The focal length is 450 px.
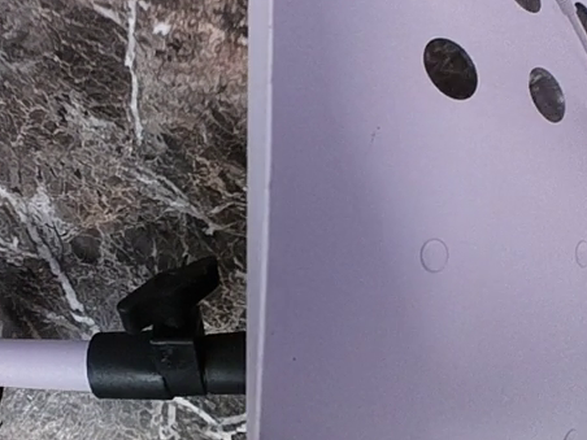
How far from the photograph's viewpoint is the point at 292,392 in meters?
0.088

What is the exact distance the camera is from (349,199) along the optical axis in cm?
10.1

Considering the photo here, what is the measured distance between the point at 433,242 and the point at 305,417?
2.09 inches

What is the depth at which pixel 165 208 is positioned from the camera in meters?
0.206

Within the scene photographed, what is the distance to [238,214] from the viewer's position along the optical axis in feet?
0.697

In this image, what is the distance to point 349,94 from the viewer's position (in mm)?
107

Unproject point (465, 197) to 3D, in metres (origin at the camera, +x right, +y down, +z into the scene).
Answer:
(0.047, -0.006, 0.116)

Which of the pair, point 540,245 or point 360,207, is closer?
point 360,207

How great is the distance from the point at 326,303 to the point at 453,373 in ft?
0.139

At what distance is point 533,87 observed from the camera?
0.136m

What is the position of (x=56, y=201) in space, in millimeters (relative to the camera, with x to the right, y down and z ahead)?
(-115, -10, 195)

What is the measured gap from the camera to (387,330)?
0.100 m

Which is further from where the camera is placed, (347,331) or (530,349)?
(530,349)

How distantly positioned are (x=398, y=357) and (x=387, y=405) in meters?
0.012

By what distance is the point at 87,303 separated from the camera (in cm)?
19.6

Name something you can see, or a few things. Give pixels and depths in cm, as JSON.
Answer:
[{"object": "desk", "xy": [456, 251], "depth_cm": 11.2}]

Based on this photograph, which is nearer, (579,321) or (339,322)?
(339,322)

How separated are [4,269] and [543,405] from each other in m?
0.237
